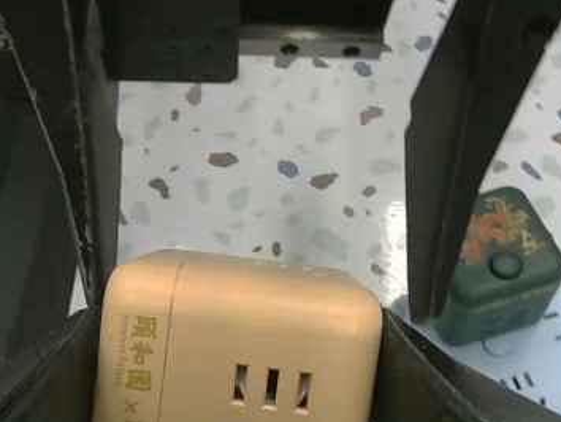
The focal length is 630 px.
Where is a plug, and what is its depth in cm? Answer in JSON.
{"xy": [235, 370], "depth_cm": 12.3}
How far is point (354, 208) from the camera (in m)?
0.408
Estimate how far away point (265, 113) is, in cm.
44.7
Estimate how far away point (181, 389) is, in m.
0.124
